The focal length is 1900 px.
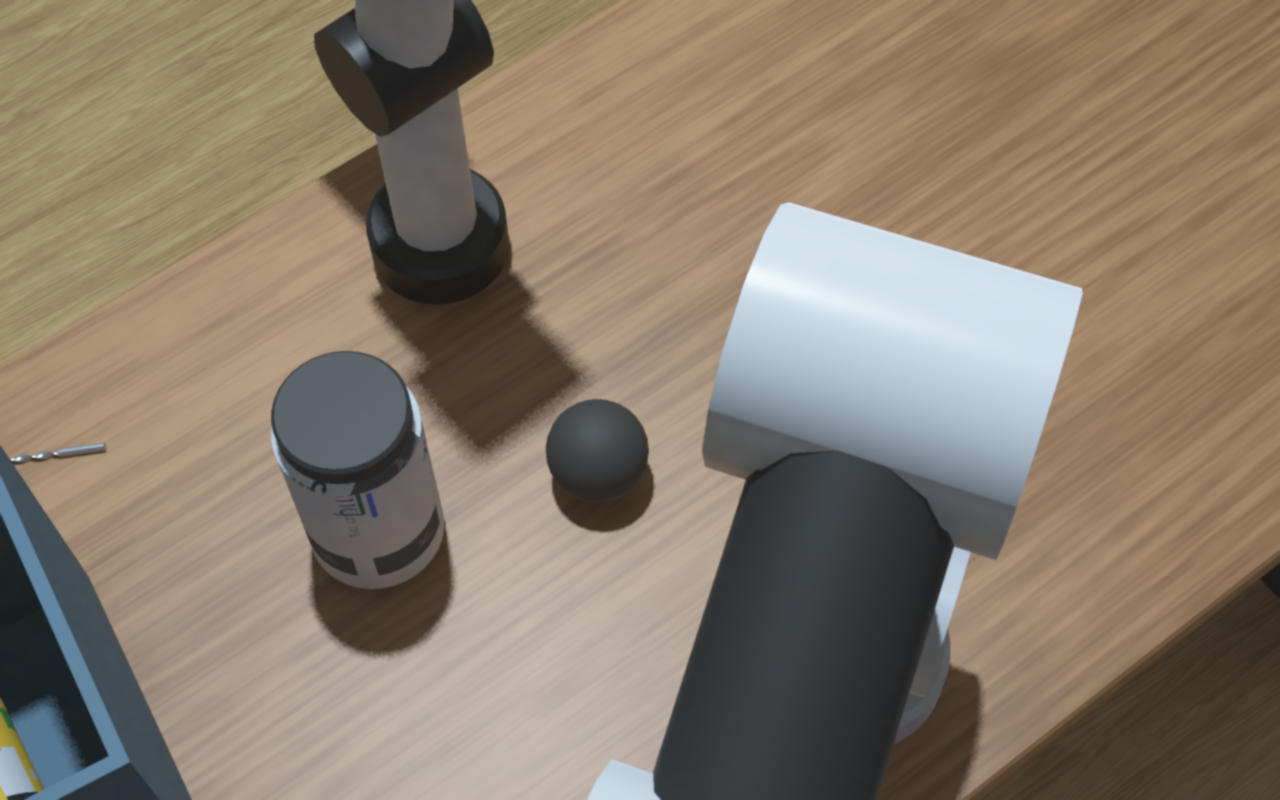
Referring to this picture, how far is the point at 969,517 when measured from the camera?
48.6 cm

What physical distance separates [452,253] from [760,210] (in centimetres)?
19.1

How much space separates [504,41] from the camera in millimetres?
2120

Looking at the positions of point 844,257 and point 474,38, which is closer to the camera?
point 844,257

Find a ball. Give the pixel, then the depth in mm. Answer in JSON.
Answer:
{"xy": [597, 450], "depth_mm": 1014}

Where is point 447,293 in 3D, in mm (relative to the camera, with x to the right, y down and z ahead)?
(-112, -62, 1106)

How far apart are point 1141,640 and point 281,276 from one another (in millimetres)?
535

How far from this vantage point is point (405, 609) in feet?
3.376

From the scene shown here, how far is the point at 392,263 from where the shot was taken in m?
1.095

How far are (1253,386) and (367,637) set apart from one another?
52.1 cm

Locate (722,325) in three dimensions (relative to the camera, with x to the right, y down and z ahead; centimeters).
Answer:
(4.8, -4.4, 111.2)

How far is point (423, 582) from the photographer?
1.036 metres

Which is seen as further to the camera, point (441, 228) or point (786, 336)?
point (441, 228)

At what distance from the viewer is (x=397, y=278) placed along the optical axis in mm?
1102

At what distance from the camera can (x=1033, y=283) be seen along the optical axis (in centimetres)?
49.2

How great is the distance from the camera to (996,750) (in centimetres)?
98.9

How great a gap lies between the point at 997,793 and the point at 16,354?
106.1 centimetres

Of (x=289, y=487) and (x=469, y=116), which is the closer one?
(x=289, y=487)
